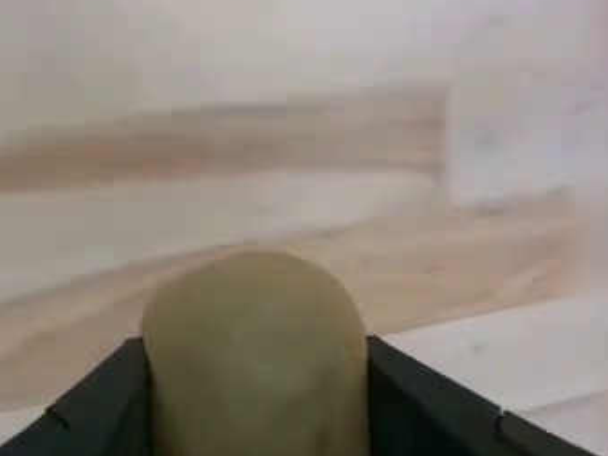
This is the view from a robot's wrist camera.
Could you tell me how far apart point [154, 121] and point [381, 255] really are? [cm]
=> 9.0 centimeters
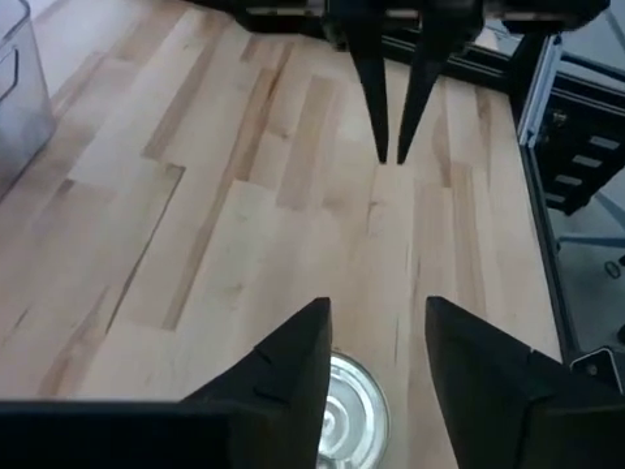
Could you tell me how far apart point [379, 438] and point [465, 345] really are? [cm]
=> 20.2 centimeters
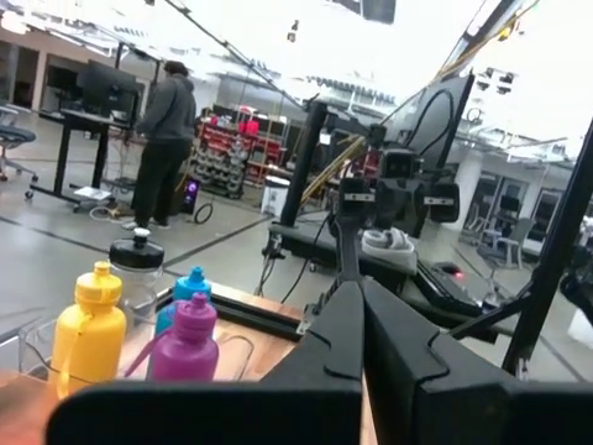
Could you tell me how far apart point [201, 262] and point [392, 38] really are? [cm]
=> 363.6 centimeters
